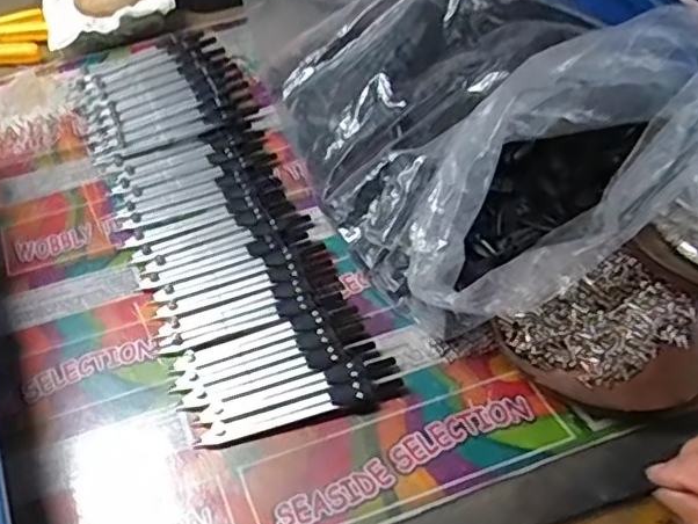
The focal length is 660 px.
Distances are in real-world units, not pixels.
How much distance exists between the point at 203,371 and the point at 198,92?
0.248 meters

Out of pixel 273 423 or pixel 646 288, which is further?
pixel 646 288

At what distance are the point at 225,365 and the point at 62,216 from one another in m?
0.180

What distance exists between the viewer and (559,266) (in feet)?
1.296

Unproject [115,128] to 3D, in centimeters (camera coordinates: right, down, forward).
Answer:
(-17.9, -10.2, 50.0)

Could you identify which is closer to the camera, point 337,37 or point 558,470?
point 558,470

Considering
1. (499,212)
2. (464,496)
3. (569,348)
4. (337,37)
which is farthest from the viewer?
(337,37)

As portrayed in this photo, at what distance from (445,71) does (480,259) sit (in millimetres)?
130

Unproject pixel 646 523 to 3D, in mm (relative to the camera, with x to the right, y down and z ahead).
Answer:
(139, 125, 326)

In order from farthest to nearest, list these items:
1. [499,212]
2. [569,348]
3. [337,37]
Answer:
[337,37] → [499,212] → [569,348]

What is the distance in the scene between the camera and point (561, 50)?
1.308ft

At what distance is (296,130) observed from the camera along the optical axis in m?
0.504

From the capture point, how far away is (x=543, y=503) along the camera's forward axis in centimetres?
32.8

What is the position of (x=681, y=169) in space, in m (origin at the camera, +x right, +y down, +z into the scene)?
(0.184, -0.050, 0.416)

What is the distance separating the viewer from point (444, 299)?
364 mm

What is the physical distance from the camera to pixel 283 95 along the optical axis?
0.519 m

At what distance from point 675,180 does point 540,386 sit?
0.148 metres

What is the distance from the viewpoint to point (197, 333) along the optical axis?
38.3cm

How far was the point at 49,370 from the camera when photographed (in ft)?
1.196

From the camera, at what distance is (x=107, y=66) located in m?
0.547

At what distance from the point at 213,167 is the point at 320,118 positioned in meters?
0.083

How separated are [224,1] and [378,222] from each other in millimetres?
312

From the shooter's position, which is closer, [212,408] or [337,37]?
[212,408]
